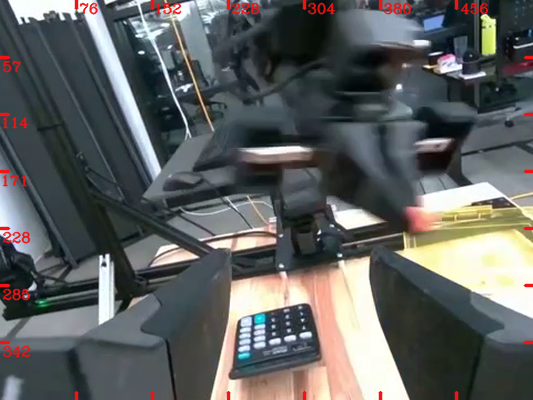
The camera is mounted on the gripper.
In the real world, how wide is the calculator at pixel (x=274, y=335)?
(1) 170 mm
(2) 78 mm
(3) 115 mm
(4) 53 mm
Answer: (3)
